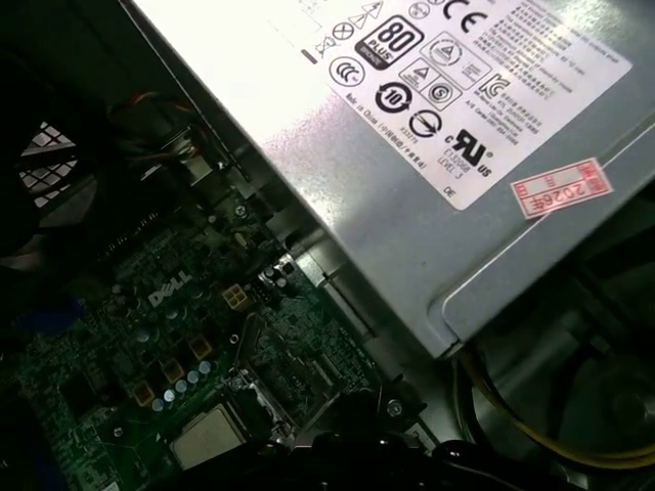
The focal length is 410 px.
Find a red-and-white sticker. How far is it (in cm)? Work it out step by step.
Location: (544, 193)
Endpoints: (519, 201), (604, 174)
Size in pixels = sqrt((604 - 519)**2 + (201 - 174)**2) = 89 px
Physical size ~ 1.5 cm
Depth = focal length * physical size / size in pixels = 410 * 1.5 / 89 = 6.9 cm
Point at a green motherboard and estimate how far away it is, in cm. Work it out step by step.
Location: (203, 324)
Endpoints: (42, 426), (305, 279)
Size in pixels = sqrt((305 - 42)**2 + (426 - 279)**2) = 301 px
Physical size ~ 15.9 cm
Depth = focal length * physical size / size in pixels = 410 * 15.9 / 301 = 21.7 cm
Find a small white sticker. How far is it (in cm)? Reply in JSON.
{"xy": [465, 86], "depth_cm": 7.5}
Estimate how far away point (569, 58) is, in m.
0.073
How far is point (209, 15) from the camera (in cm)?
8.7
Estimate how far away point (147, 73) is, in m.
0.162
